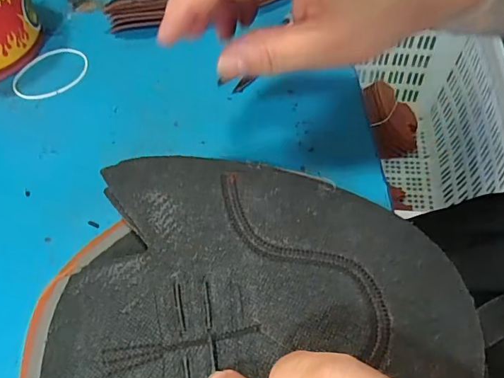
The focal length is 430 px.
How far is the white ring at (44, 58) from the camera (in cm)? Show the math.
Endpoints: (12, 88), (88, 58)
True span ≈ 6.3 cm
Apparent span = sqrt((88 - 12)^2 + (88 - 58)^2) = 82 px
Depth = focal length * true span / apparent span = 430 * 6.3 / 82 = 33.0 cm
